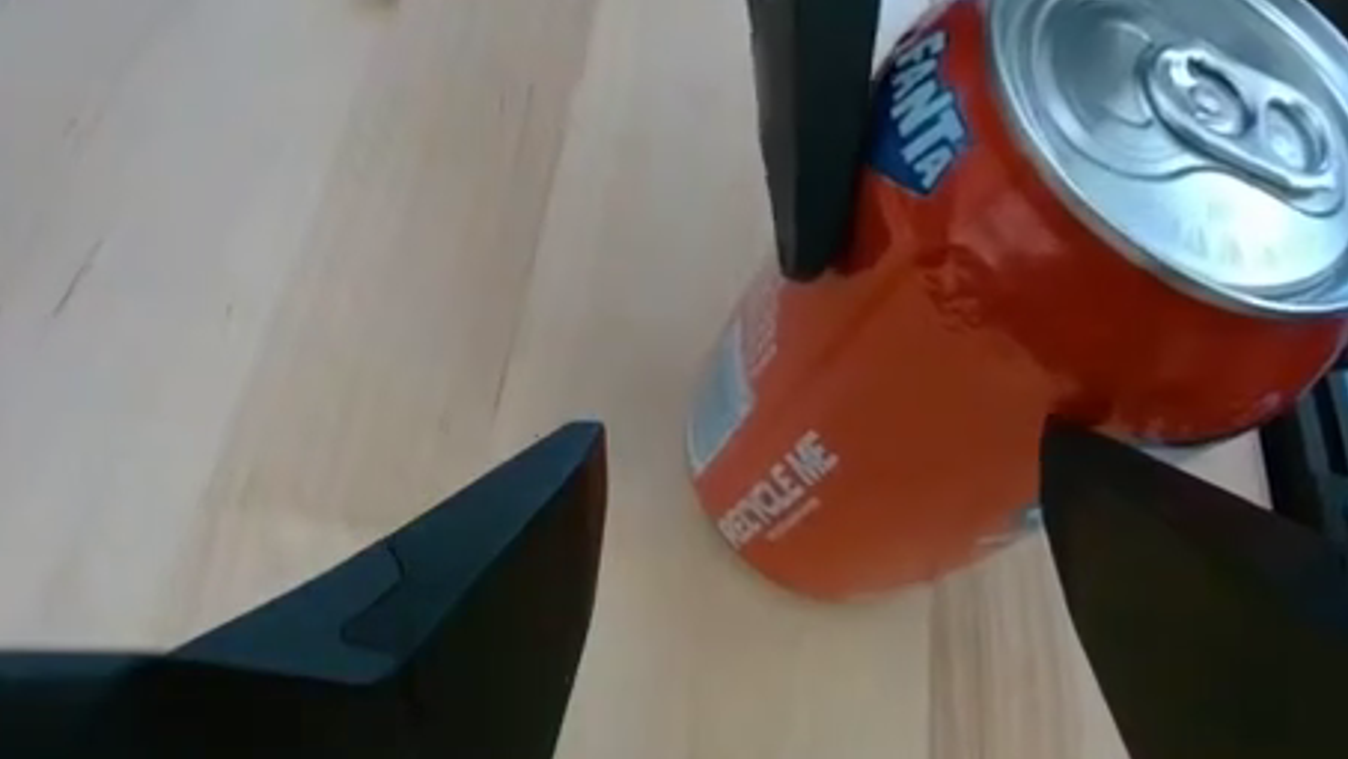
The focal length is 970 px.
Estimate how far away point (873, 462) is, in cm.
13.5
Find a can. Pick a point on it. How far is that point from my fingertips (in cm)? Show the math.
Where the fingertips would meet: pixel (827, 461), depth ≈ 11.0 cm
Can: pixel (1141, 194), depth ≈ 9.7 cm
Forward = object depth - fingertip depth = 9.7 - 11.0 = -1.3 cm
Right of the fingertips ≈ 3.1 cm
Down from the fingertips ≈ -2.9 cm
Straight-line distance = √(forward² + right² + down²) = √((-1.3)² + 3.1² + (-2.9)²) = 4.4 cm
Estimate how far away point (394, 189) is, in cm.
21.1
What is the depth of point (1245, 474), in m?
0.244
